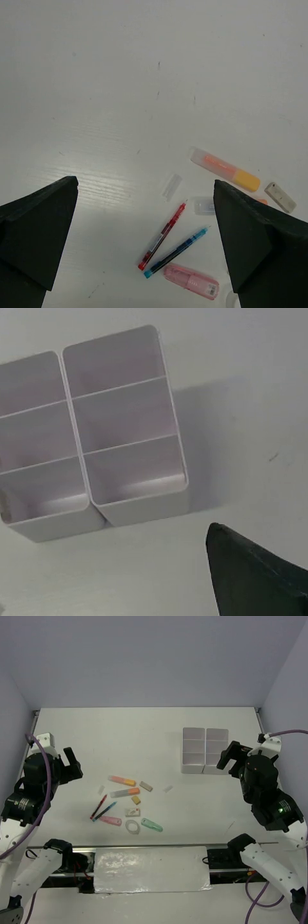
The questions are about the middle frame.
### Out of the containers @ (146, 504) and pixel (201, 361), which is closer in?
containers @ (146, 504)

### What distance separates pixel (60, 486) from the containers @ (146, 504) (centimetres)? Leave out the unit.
10.4

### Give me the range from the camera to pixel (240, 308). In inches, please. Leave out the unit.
22.2

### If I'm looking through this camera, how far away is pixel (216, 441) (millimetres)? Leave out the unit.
484

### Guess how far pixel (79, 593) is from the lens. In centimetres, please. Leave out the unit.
42.6

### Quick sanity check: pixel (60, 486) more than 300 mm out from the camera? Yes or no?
yes

